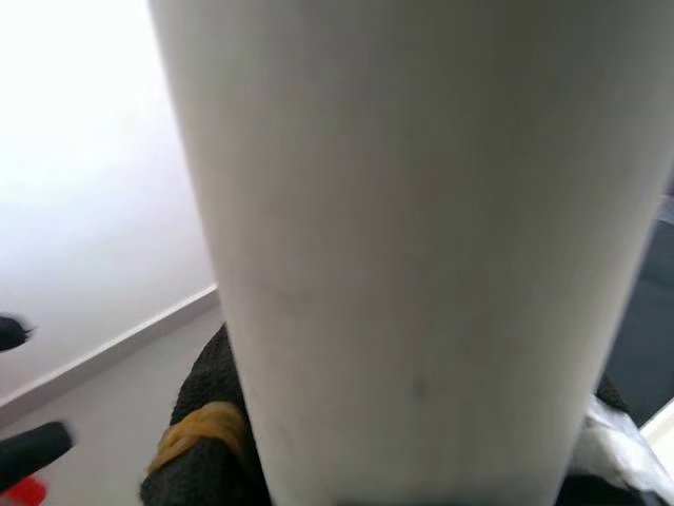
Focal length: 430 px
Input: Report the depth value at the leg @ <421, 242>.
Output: 5 centimetres
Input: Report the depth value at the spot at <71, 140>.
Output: 95 centimetres
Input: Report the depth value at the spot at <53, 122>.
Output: 92 centimetres
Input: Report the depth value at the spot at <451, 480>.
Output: 7 centimetres
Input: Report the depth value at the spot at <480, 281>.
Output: 5 centimetres
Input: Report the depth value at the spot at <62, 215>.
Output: 99 centimetres
